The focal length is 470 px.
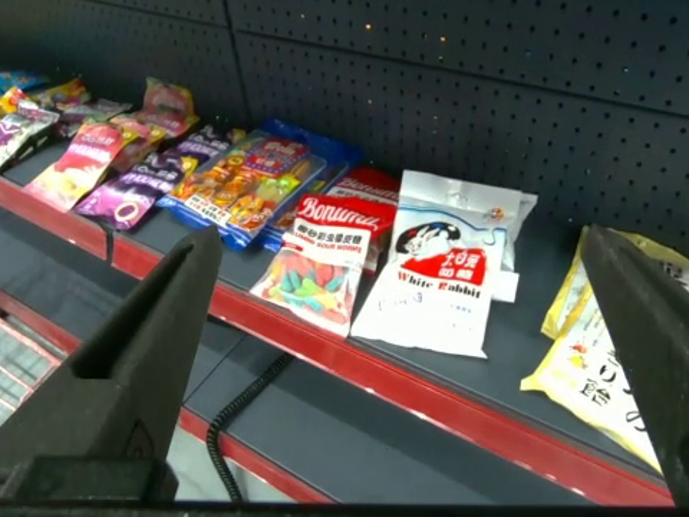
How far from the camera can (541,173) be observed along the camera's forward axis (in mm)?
577

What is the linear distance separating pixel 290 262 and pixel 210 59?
40.5 cm

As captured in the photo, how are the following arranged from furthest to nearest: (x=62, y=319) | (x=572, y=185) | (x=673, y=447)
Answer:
(x=62, y=319), (x=572, y=185), (x=673, y=447)

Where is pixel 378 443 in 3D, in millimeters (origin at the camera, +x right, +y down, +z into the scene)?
(60, 320, 813)

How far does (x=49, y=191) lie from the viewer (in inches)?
27.89

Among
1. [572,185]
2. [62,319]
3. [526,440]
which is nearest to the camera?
[526,440]

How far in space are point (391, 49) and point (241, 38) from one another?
0.242 meters

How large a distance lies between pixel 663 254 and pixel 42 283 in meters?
1.263

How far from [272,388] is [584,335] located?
0.603 meters

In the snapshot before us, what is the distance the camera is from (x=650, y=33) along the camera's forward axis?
1.433 ft

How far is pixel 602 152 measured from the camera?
0.524 m

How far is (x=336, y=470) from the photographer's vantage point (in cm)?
79.4

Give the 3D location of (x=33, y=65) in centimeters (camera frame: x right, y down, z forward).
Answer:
(-66.9, -41.7, 104.4)

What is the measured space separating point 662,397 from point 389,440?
30.85 inches

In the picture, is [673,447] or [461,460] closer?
[673,447]

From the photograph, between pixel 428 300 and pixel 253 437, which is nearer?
pixel 428 300

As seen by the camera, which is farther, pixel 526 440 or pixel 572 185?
pixel 572 185

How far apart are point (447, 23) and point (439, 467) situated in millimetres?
666

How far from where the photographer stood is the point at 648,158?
502mm

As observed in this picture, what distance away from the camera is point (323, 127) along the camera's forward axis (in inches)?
28.14

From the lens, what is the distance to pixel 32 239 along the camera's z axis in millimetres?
1258

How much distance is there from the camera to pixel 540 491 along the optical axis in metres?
0.739

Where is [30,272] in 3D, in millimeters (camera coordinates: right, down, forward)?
(-767, 34, 1186)
